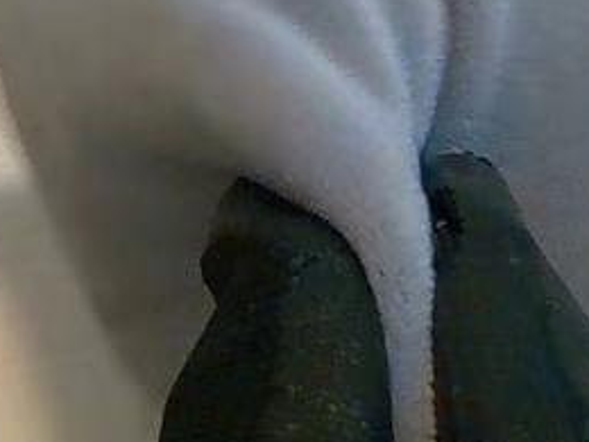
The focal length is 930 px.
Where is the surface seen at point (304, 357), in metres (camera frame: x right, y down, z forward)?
(0.001, 0.010, 0.067)

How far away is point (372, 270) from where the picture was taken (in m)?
0.073

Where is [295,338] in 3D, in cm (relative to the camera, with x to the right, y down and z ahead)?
(0.0, 0.9, 6.8)

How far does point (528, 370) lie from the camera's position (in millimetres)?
65

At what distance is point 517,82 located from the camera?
10.9cm

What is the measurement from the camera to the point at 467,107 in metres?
0.105

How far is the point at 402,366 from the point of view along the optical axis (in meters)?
0.072

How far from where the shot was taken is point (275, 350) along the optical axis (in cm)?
6.7

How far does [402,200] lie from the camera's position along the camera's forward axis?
0.246 feet

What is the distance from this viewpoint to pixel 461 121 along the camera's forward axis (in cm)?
10.3

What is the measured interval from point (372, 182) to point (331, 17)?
20mm

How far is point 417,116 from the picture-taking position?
0.282 ft

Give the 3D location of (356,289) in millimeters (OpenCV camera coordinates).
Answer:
(5, 5, 72)
